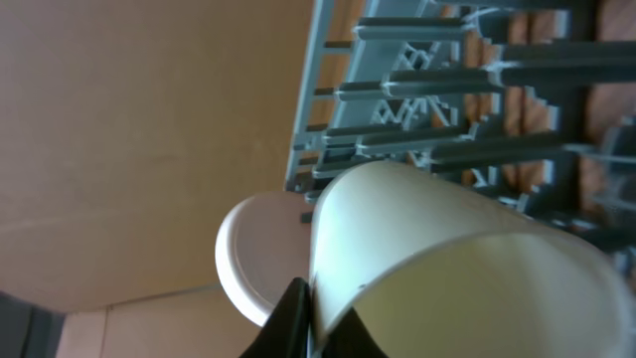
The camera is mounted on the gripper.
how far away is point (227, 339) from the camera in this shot 121.4cm
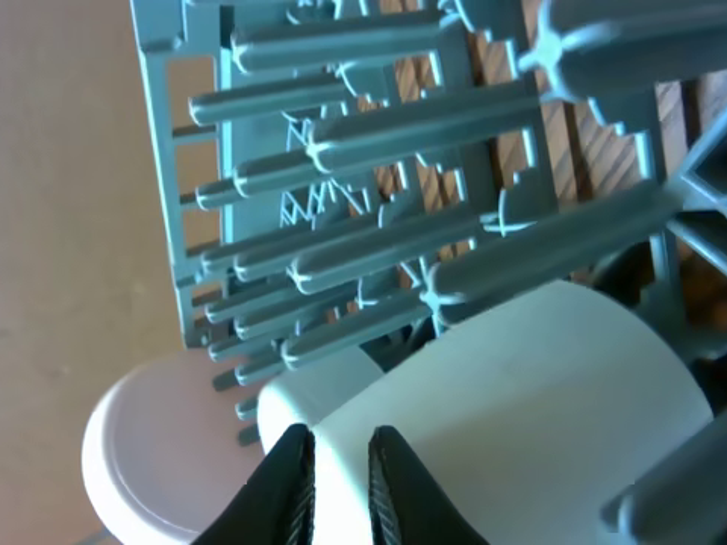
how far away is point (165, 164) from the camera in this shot 29.1cm
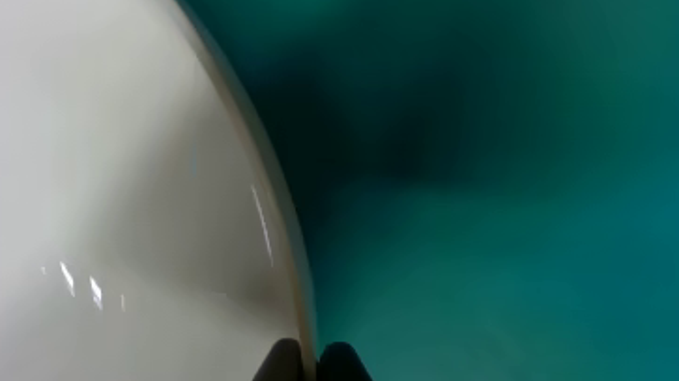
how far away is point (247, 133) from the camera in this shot 13.2cm
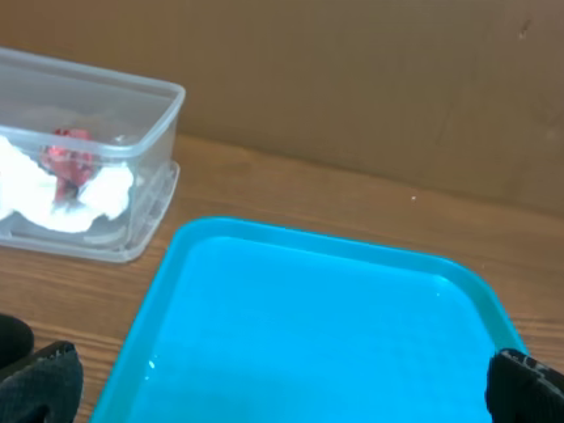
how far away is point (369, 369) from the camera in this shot 31.0cm
